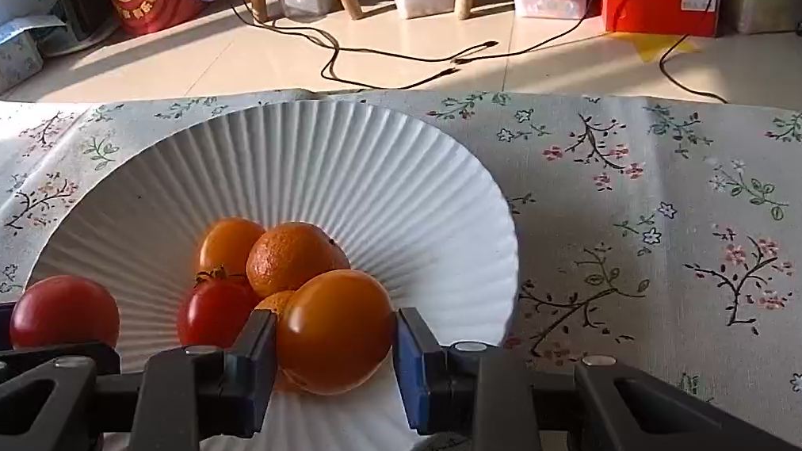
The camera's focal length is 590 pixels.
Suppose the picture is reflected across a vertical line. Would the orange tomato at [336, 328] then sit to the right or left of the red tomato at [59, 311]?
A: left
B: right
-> A
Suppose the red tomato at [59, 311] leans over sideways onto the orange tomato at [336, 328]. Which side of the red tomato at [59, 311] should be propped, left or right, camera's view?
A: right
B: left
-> A
